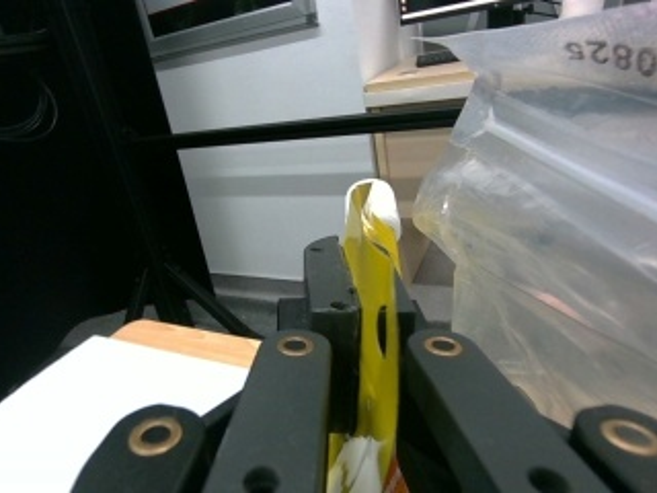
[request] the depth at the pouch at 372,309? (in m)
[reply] Approx. 0.086 m
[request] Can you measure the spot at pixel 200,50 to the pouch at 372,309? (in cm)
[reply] Approx. 150.6 cm
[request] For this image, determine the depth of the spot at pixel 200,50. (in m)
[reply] Approx. 1.387 m
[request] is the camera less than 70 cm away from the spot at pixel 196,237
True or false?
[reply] False
